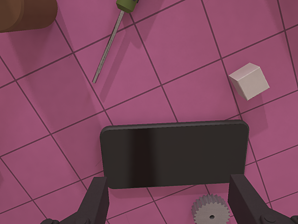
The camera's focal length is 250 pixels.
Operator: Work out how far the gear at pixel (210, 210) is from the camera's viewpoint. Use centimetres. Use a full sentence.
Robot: The camera is separated from the gear at pixel (210, 210) by 26.7 cm.
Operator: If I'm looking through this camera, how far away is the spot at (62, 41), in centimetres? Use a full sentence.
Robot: Along the camera's viewing axis, the spot at (62, 41) is 21.4 cm out.
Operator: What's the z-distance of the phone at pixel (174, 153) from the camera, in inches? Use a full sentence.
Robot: The camera sees the phone at pixel (174, 153) at a depth of 9.7 in.
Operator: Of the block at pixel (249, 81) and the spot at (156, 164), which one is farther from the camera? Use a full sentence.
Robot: Given the spot at (156, 164) and the block at pixel (249, 81), the farther one from the lens is the spot at (156, 164).
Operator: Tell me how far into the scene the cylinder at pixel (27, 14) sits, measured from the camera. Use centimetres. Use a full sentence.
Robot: From the viewpoint of this photo, the cylinder at pixel (27, 14) is 15.0 cm away.
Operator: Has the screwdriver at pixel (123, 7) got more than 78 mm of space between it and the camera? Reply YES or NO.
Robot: YES
